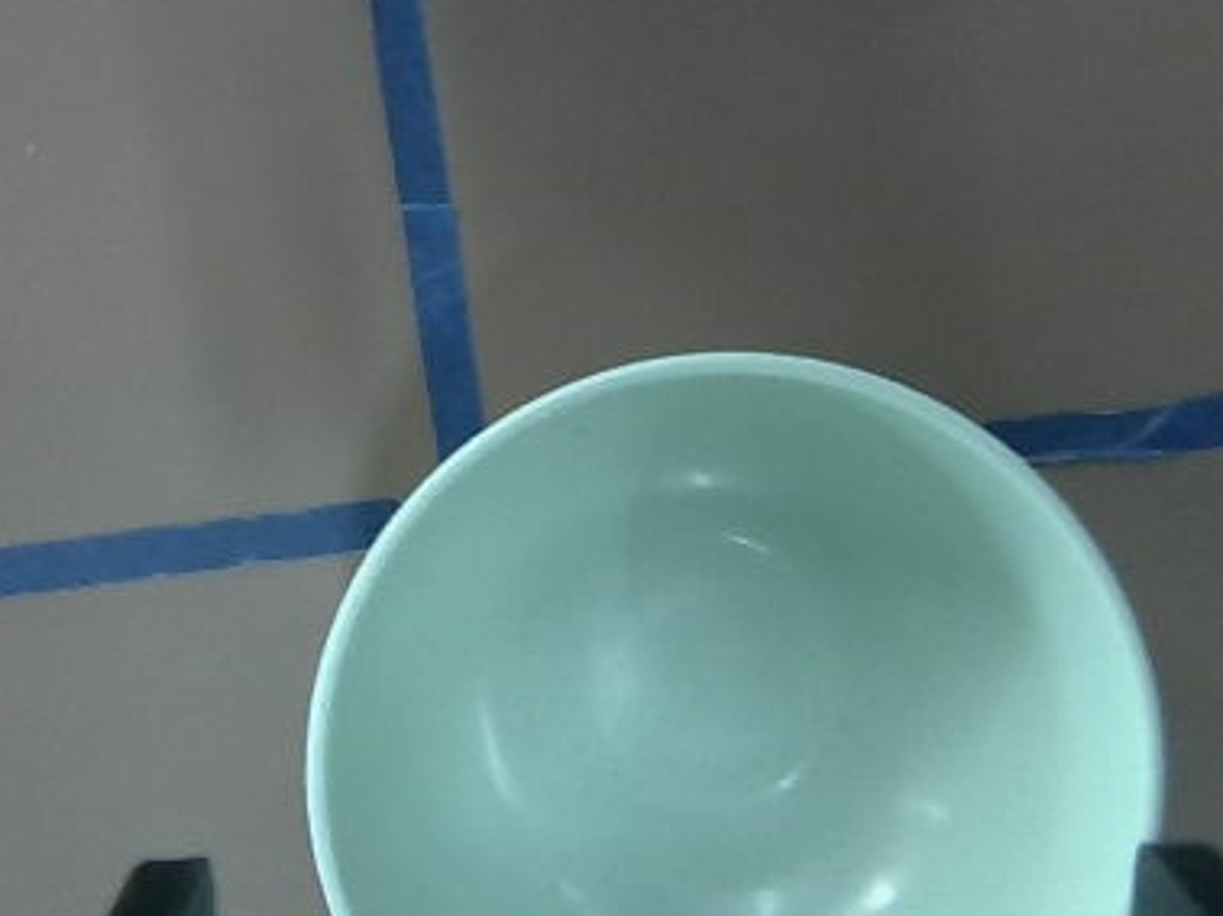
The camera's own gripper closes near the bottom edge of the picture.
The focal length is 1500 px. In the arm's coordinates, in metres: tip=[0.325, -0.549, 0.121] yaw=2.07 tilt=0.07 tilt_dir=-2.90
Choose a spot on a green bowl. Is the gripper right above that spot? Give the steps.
Green bowl: at (739, 713)
Spot straight below the gripper: (611, 630)
Gap right in the picture ≈ 0.024 m
Gap up in the picture ≈ -0.017 m
Picture right, in the arm's axes = (cos(yaw), sin(yaw)) = (cos(2.07), sin(2.07)) = (-0.479, 0.878)
Picture up, in the arm's axes = (-sin(yaw), cos(yaw)) = (-0.878, -0.479)
Move = gap right × picture right + gap up × picture up = 0.024 × (-0.479, 0.878) + (-0.017) × (-0.878, -0.479) = (0.003, 0.029) m
Target = tip + move = (0.325, -0.549) + (0.003, 0.029) = (0.328, -0.520) m
Distance to move = √(0.003² + 0.029²) = 0.029 m
Lined up (within 0.02 m)? 0.029 ≥ 0.02, so no
